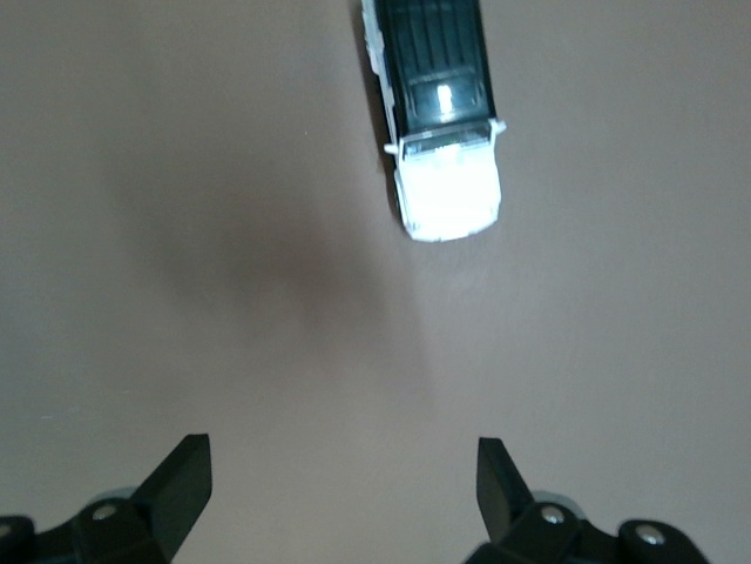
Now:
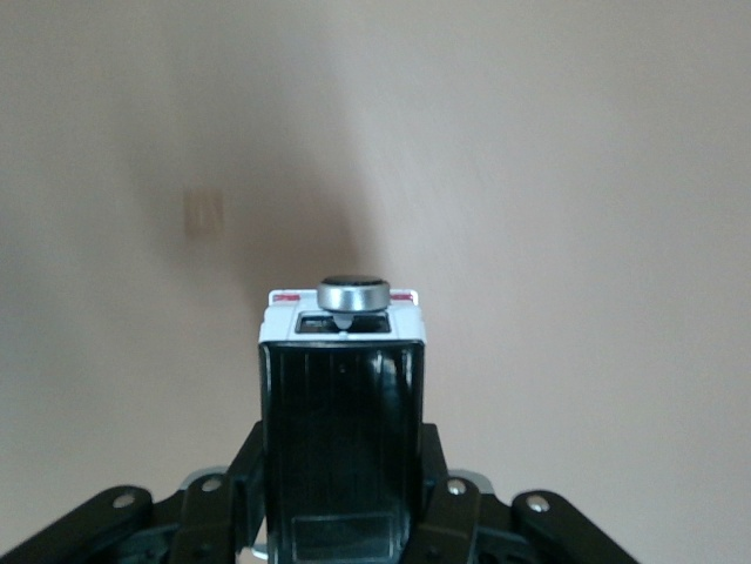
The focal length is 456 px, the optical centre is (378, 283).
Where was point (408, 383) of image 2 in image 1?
moved
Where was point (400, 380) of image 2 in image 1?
moved
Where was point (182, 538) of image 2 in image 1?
on the gripper
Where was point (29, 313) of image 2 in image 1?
[202, 246]
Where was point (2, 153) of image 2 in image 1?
[195, 66]
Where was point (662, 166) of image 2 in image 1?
out of view
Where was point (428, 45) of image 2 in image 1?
out of view
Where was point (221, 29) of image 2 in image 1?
out of view
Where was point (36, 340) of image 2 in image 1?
[206, 276]
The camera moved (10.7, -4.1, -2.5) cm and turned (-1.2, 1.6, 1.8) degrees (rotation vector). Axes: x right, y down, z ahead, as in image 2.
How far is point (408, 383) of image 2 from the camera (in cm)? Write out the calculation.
Match in image 1: it moved, so can't triangulate
Depth by eye ≈ 12.6 cm
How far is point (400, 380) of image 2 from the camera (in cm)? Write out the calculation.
Match in image 1: it moved, so can't triangulate
Depth by eye ≈ 12.6 cm
